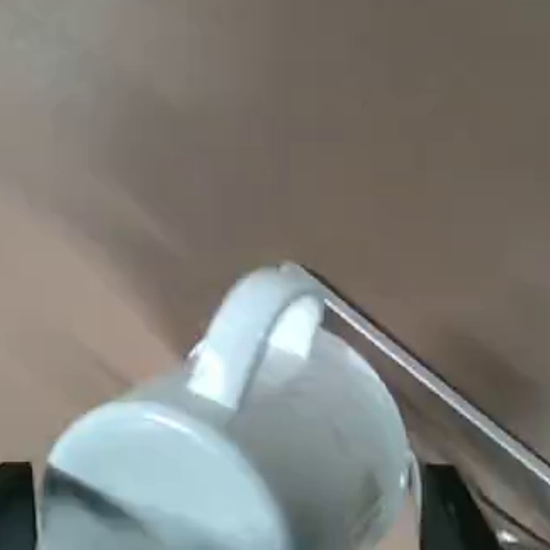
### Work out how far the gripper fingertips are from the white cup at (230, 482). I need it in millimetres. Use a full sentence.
Measured from the fingertips, the white cup at (230, 482) is 19 millimetres away.

